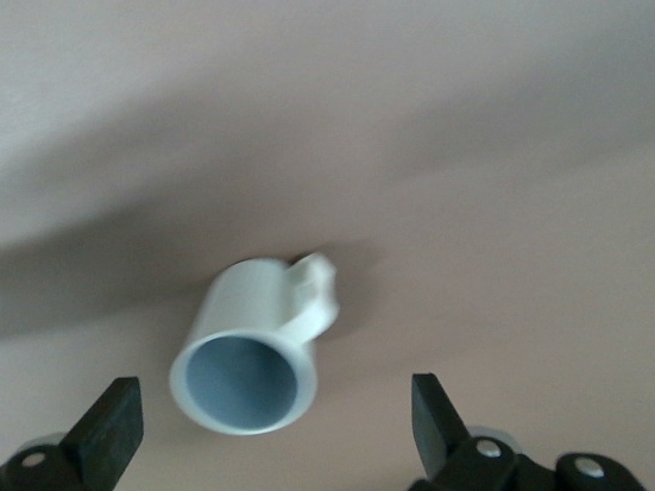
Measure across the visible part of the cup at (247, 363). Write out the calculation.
Actual size: about 12.6 cm
Edge pixels: (228, 433), (276, 260)
Size in the image = sqrt((276 - 228)^2 + (433 - 260)^2) = 180 px
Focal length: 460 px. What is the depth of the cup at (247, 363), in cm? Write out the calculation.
Depth = focal length * actual size / size in the image = 460 * 12.6 / 180 = 32.2 cm
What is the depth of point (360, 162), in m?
0.33
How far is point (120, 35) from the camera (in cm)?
30.0
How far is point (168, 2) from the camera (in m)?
0.29
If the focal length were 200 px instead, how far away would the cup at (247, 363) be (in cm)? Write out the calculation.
Depth = focal length * actual size / size in the image = 200 * 12.6 / 180 = 14.0 cm
